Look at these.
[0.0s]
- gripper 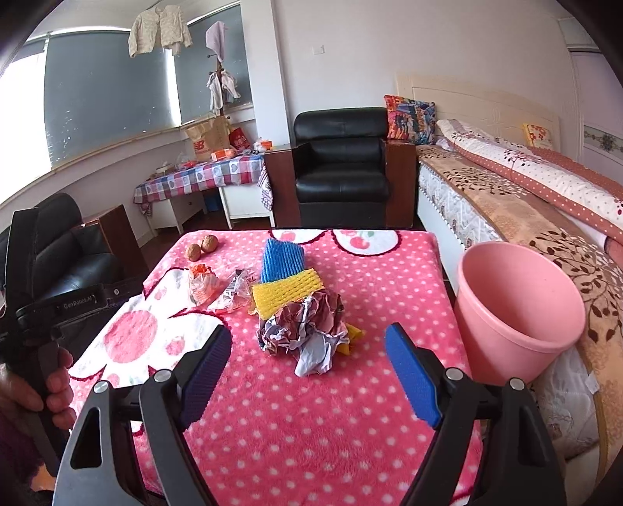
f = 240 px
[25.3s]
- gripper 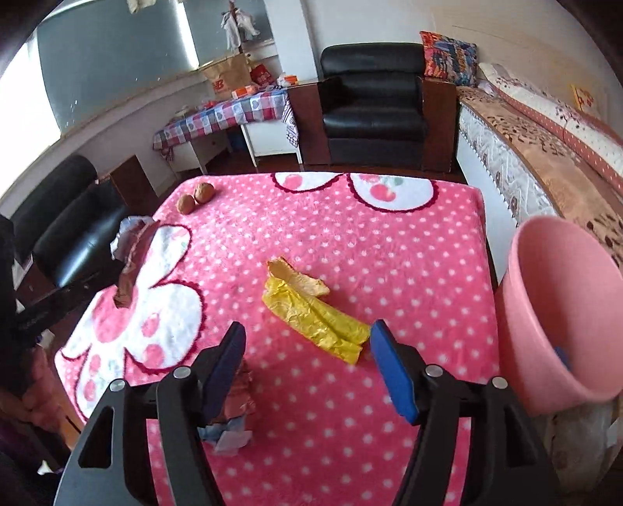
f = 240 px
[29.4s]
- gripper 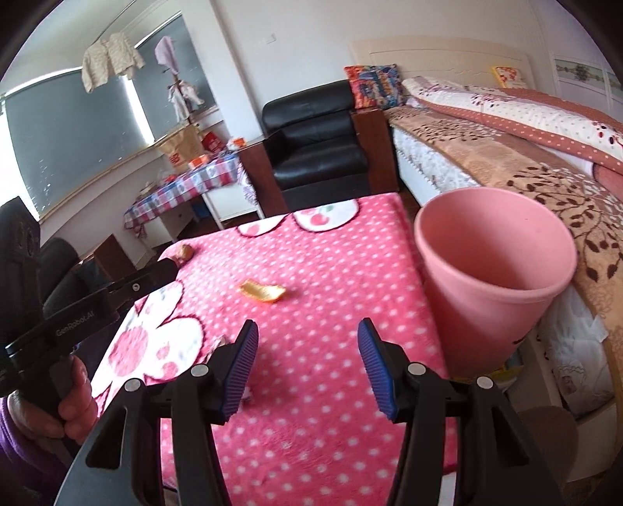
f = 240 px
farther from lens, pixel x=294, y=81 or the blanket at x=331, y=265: pixel x=294, y=81
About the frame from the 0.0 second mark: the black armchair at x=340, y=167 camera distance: 59.9 in
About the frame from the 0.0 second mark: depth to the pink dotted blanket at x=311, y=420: 6.9 in
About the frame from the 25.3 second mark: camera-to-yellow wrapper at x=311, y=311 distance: 6.8 in
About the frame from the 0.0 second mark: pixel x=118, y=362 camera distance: 8.9 in
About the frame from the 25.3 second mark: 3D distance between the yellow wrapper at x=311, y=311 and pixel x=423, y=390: 4.5 in
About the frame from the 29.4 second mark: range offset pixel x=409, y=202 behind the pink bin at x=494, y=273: 37.0 in
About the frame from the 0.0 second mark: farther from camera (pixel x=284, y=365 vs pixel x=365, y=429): pixel x=284, y=365
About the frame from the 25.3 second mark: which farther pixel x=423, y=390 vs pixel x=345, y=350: pixel x=345, y=350
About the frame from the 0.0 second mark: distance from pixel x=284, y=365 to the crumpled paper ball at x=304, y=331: 1.9 in
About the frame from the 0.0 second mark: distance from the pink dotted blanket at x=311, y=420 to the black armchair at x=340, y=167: 62.0 in
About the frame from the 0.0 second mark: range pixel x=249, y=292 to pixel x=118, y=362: 8.6 in
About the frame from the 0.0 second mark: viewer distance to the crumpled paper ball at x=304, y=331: 8.7 in
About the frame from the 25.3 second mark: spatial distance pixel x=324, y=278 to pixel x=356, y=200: 4.9 in
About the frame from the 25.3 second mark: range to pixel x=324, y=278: 8.9 in
